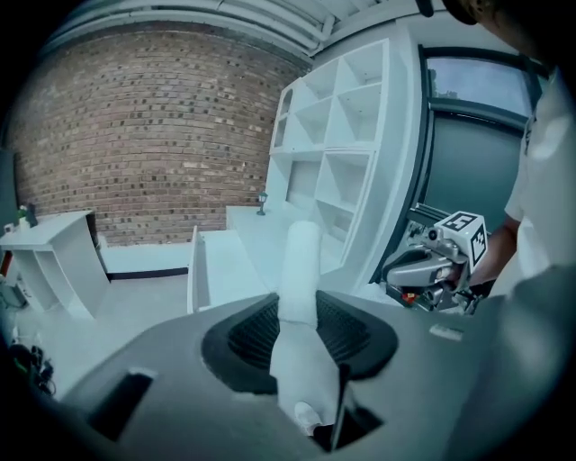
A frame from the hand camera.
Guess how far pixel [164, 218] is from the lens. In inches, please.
Around 37.8 inches.
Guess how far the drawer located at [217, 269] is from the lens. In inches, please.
Around 23.2 inches.
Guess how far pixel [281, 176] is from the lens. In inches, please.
Around 51.0 inches.
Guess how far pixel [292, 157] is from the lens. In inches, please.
Around 42.8 inches.
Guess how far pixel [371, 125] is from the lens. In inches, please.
Around 24.2 inches.
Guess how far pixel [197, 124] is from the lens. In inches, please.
Around 32.4 inches.
